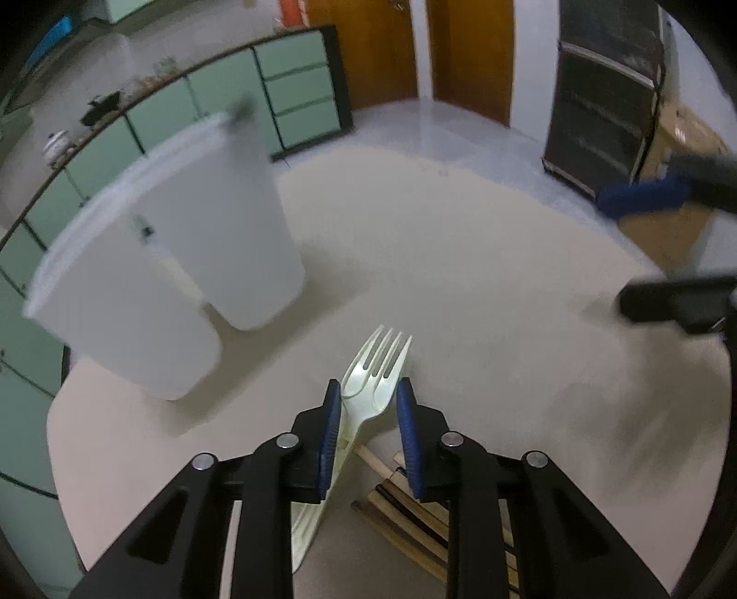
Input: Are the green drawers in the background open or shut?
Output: They are shut.
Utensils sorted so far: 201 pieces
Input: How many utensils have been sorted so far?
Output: So far, 201 pieces have been sorted.
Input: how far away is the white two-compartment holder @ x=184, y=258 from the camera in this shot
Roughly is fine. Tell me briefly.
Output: 0.11 m from the camera.
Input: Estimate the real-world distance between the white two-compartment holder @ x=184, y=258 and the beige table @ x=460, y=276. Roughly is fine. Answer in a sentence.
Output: My estimate is 0.16 m.
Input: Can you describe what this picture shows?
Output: A gripper reaches over a pale table with utensils, sticks and white containers on it, in a room with green cabinets and wooden doors.
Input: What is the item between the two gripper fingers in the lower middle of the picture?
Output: A white fork
